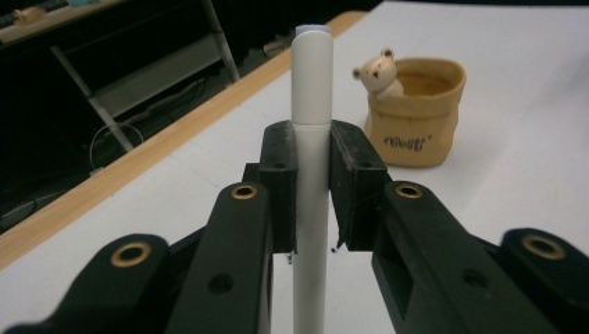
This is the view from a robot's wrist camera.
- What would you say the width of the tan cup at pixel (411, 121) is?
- Around 74 millimeters across.
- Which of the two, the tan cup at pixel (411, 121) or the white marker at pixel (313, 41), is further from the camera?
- Probably the tan cup.
